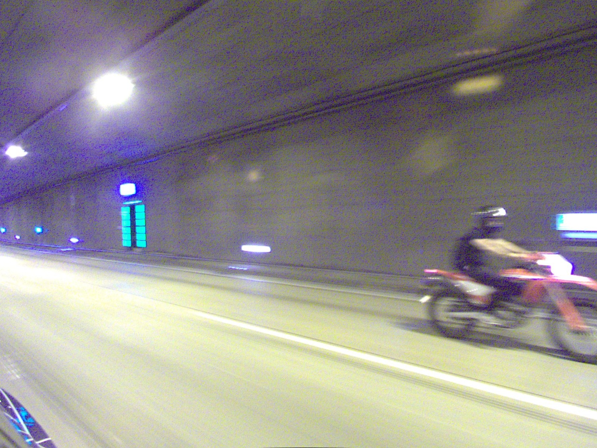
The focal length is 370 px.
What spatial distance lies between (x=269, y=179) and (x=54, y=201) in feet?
83.3

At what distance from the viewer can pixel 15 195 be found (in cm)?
3934

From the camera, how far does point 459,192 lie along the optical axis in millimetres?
8470

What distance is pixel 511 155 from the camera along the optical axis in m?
7.73

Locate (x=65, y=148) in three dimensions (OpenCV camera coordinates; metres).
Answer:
(-10.88, -3.42, 17.67)

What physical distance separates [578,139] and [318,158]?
644 centimetres

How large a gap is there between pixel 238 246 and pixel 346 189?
5264 millimetres

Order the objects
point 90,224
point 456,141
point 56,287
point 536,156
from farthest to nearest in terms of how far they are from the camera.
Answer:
point 90,224 > point 56,287 > point 456,141 > point 536,156

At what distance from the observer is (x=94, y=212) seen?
24016mm

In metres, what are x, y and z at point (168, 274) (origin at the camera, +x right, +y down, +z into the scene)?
(-4.21, 1.60, 12.21)

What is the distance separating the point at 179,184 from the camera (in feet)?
54.9

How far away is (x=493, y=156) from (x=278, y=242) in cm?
700

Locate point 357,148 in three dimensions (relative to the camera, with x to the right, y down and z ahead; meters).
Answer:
(1.65, -2.04, 10.30)

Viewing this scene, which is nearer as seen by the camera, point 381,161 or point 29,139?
point 381,161

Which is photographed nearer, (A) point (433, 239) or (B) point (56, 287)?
(A) point (433, 239)

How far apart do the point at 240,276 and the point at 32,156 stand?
15.3 metres

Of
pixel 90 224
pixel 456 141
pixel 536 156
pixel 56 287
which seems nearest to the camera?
pixel 536 156

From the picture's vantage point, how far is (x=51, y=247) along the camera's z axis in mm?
30544

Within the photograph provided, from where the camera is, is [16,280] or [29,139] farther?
[29,139]

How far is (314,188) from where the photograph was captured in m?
11.4

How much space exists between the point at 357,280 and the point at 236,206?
6.31 metres

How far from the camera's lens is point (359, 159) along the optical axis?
10292 millimetres

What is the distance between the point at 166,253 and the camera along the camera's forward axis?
17831 millimetres
